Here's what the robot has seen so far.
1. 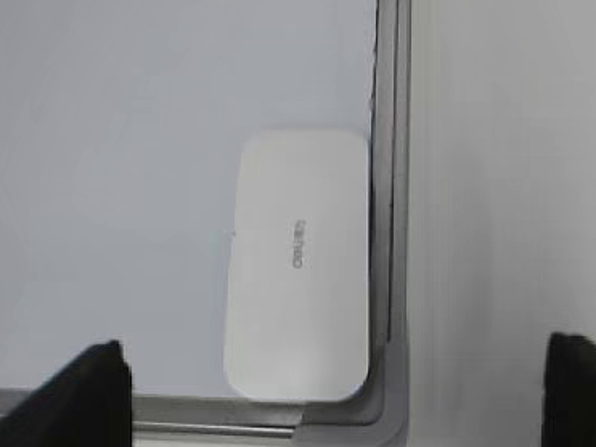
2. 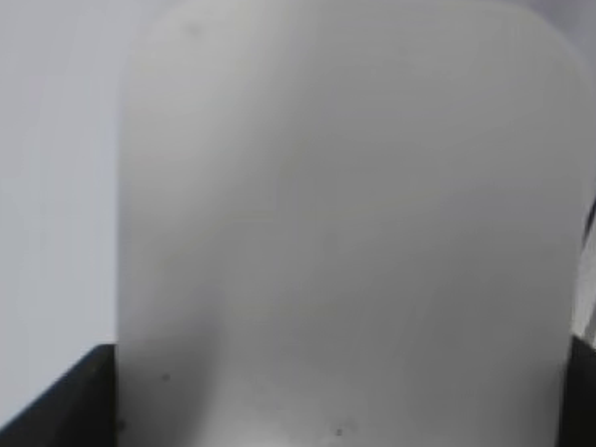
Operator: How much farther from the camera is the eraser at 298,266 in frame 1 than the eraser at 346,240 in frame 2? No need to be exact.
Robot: 234 mm
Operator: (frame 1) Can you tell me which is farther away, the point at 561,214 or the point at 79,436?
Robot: the point at 561,214
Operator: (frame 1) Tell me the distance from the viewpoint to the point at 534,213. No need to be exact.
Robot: 371 mm
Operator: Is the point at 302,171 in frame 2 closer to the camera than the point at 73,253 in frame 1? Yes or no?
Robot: yes
